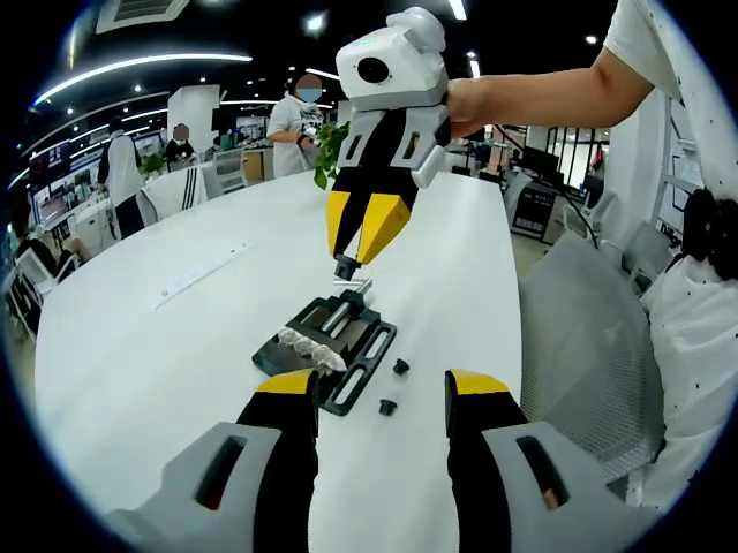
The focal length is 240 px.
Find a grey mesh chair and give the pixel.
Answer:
[577,312]

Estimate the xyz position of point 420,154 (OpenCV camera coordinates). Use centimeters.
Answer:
(2.9, -7.7, 15.1)

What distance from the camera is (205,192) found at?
92.0 centimetres

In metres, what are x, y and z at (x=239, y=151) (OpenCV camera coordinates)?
(-1.923, -1.630, 2.716)

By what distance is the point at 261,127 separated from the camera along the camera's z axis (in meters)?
5.076

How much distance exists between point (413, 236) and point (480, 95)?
46.8 centimetres

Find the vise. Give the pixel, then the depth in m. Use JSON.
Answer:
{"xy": [328, 334], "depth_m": 0.275}

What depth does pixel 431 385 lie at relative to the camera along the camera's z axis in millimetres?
259

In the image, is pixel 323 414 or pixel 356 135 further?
pixel 323 414

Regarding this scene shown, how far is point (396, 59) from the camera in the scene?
4.65 inches

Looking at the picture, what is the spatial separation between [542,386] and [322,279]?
15.65 inches

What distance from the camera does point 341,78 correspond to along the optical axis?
0.475 feet

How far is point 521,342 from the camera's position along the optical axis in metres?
0.323

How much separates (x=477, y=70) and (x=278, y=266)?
578.0 cm

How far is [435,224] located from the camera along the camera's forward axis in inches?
28.77

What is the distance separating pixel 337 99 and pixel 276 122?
5327mm

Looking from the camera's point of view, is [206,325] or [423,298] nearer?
[206,325]

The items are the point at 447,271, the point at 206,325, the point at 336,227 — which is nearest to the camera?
the point at 336,227

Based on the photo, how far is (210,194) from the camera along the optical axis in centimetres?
95.4
